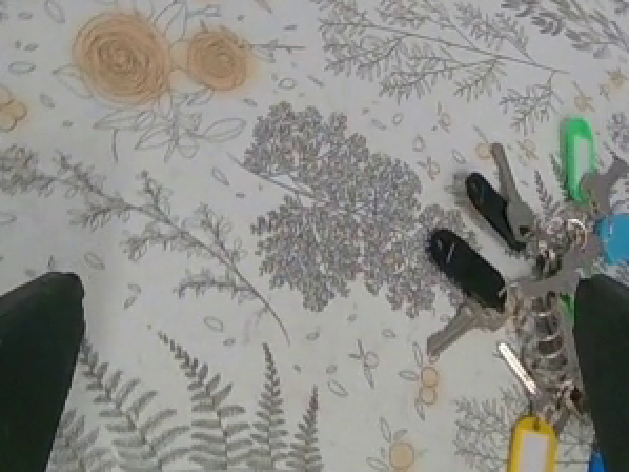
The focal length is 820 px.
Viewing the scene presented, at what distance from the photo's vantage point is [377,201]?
0.368m

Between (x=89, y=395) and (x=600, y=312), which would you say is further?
(x=89, y=395)

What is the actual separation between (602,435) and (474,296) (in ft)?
0.805

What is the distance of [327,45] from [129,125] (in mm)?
106

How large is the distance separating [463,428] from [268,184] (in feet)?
0.455

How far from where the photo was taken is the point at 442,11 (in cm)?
41.7

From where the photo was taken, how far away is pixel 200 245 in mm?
321

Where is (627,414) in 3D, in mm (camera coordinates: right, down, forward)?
(48, 27, 126)

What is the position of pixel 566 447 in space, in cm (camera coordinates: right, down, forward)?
(12.1, 10.1, 39.4)

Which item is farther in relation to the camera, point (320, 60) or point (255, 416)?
point (320, 60)

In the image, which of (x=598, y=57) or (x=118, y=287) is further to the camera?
(x=598, y=57)

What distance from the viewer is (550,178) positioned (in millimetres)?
430

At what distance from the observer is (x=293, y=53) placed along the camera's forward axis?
362mm

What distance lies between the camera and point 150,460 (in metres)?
0.293

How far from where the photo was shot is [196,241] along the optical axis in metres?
0.320

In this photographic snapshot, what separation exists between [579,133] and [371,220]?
0.510ft

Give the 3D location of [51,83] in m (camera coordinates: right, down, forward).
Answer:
(-0.097, -0.057, 0.303)

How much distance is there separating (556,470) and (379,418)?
10.4 centimetres

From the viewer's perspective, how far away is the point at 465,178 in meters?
0.399

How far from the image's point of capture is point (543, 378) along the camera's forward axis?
0.396 m

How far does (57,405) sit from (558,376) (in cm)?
30.5

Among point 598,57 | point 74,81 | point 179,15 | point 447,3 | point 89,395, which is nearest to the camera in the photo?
point 89,395

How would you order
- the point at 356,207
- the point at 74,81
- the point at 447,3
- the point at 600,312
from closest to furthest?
the point at 600,312 < the point at 74,81 < the point at 356,207 < the point at 447,3
